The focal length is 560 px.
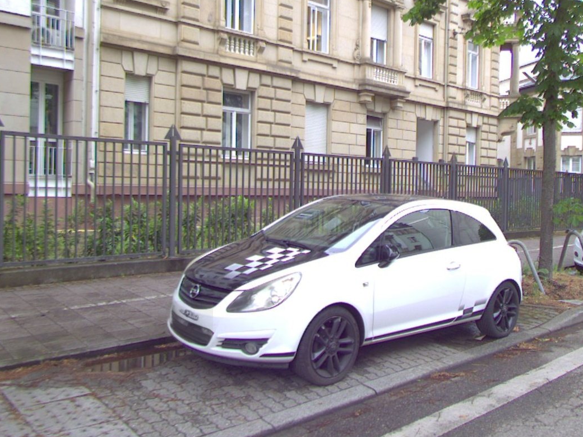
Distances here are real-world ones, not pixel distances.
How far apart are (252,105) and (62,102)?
17.5ft

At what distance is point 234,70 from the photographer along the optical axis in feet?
52.8

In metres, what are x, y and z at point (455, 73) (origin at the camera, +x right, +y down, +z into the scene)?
(6.95, -5.89, 23.02)

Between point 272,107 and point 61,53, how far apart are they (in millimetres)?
6196

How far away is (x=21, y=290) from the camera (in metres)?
7.08

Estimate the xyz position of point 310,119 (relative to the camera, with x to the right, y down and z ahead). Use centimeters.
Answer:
(66, -321, 1857)

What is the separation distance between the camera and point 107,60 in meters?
13.9

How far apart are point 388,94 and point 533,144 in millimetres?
19423

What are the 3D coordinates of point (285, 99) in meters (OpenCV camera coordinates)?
(-0.19, -3.62, 17.43)

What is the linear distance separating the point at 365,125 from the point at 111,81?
9334 millimetres

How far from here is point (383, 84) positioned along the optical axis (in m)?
19.6

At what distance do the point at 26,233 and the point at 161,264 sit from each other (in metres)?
1.90

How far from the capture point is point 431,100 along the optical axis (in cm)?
2211

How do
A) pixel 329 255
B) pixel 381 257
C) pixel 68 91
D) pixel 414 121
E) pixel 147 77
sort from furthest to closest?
pixel 414 121 → pixel 147 77 → pixel 68 91 → pixel 381 257 → pixel 329 255

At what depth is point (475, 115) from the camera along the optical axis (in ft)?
79.0

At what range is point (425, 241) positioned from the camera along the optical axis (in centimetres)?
560

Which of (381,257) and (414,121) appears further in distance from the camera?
(414,121)

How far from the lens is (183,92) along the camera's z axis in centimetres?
1507

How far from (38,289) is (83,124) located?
7.48 m

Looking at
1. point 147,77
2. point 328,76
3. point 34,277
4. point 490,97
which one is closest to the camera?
point 34,277

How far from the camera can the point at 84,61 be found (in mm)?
13604

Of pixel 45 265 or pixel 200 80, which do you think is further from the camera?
pixel 200 80

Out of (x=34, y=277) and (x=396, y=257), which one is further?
(x=34, y=277)
